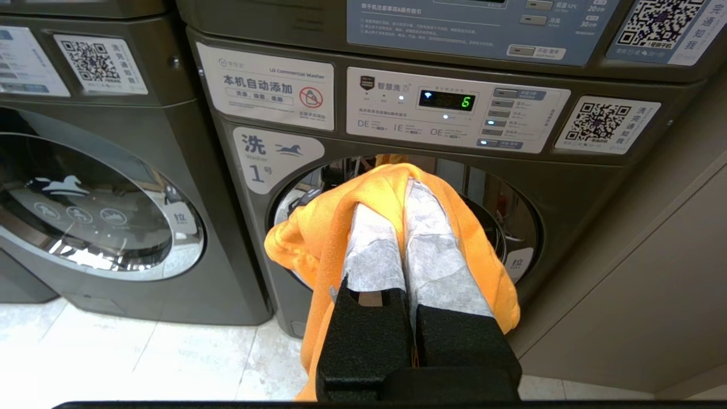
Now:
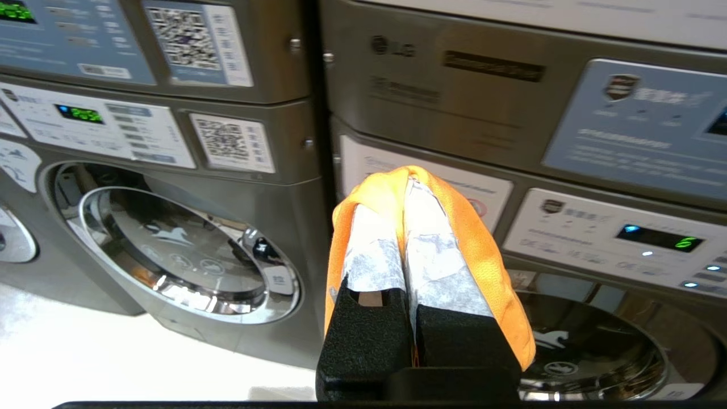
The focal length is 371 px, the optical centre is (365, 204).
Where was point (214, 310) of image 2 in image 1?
[122, 268]
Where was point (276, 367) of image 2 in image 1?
[202, 329]
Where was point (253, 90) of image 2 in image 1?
[109, 4]
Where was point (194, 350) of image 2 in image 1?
[114, 326]
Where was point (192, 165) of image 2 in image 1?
[66, 93]
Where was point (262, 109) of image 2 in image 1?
[121, 24]
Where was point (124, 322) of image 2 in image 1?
[34, 312]
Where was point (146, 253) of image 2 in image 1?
[40, 213]
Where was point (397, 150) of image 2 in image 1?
[241, 47]
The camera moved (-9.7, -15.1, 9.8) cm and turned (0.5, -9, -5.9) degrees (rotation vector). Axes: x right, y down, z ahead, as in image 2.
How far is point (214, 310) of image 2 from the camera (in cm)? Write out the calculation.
In image 1: (122, 268)
Lens distortion: small
Without the rotation = (122, 268) rotated by (-0.5, 9, 5.9) degrees = (193, 245)
Disparity in y = 245 - 310 = -65 px
Pixels from centre = 245 - 204 = 41 px
Depth = (focal length · move down - pixels from centre · move ahead) / disparity = (371 · (-15.1) - 41 · 9.8) / (-65) = (-5602.1 - 401.8) / (-65) = -6003.9 / (-65) = 92.4 cm
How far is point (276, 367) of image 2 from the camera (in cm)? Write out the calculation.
In image 1: (202, 329)
Lens distortion: small
Without the rotation = (202, 329) rotated by (-0.5, 9, 5.9) degrees = (256, 312)
Disparity in y = 312 - 367 = -55 px
Pixels from centre = 312 - 204 = 108 px
Depth = (focal length · move down - pixels from centre · move ahead) / disparity = (371 · (-15.1) - 108 · 9.8) / (-55) = (-5602.1 - 1058.4) / (-55) = -6660.5 / (-55) = 121.1 cm
